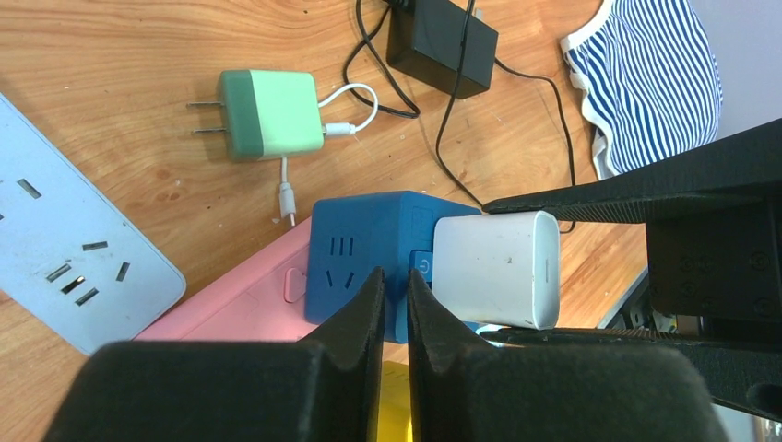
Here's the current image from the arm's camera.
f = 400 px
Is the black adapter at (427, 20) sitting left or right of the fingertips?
right
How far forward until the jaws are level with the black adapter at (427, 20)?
~17.3 centimetres
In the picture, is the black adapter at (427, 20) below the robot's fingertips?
no
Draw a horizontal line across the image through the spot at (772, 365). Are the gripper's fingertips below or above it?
above
